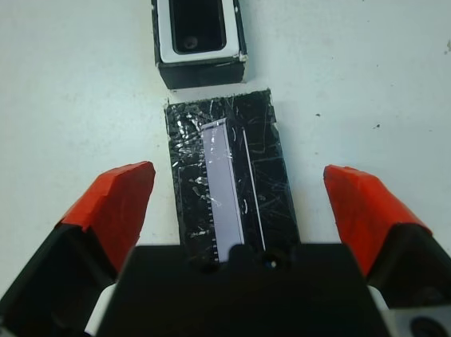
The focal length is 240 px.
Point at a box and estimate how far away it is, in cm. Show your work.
Location: (199, 60)
Edges: (154, 41), (243, 35)
Apparent span = √((243 - 154)² + (41 - 35)²) = 89 px
Actual span ≈ 4.9 cm
Distance from the camera = focal length · actual span / apparent span = 240 · 4.9 / 89 = 13.2 cm
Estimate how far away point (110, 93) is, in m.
0.151
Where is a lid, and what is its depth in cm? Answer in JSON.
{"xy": [232, 175], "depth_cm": 11.7}
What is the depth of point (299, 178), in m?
0.142
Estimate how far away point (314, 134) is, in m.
0.145
